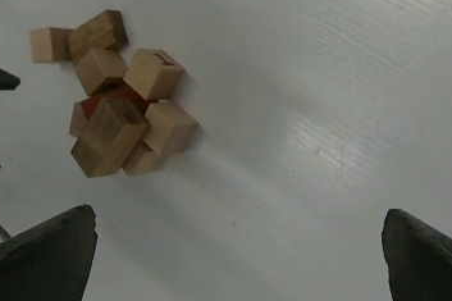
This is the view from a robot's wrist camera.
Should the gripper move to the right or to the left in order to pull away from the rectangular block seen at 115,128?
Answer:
Right.
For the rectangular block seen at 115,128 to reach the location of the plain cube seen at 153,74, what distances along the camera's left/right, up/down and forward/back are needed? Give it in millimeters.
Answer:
24 mm to the right, 42 mm up and 15 mm forward.
